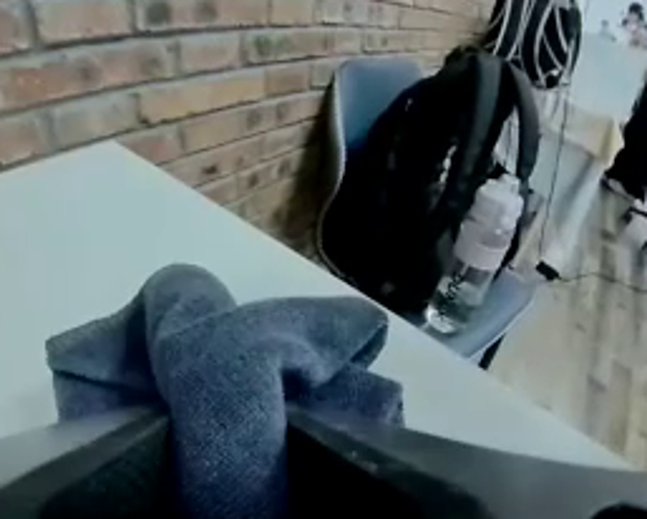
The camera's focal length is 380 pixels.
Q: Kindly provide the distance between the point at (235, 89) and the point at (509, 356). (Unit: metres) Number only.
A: 1.243
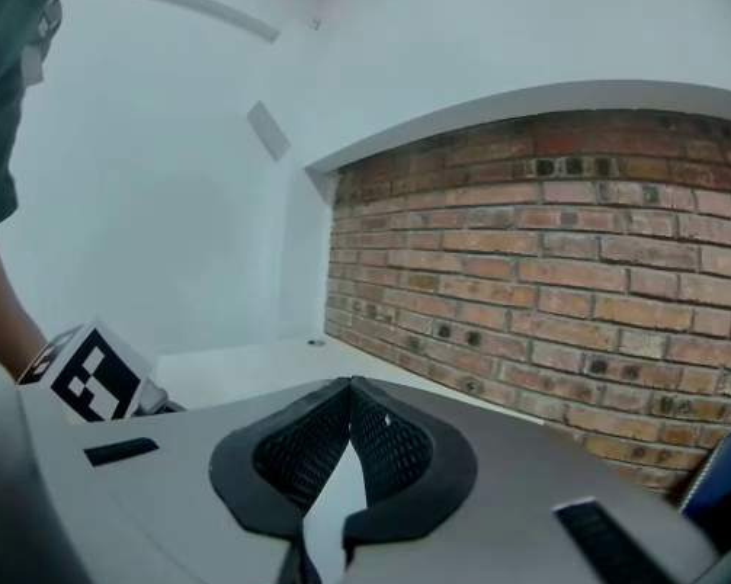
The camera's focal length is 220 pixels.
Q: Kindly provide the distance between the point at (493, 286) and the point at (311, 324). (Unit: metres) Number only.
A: 0.686
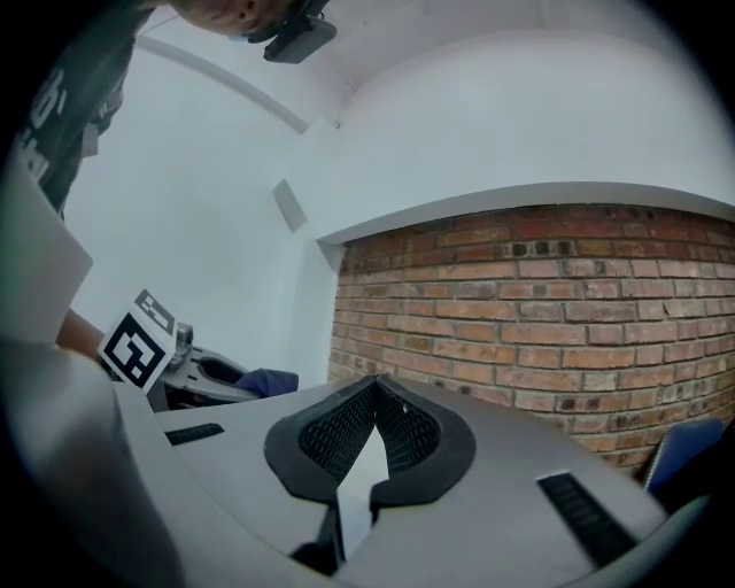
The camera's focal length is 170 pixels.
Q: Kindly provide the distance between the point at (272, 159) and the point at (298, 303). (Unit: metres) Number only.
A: 0.780
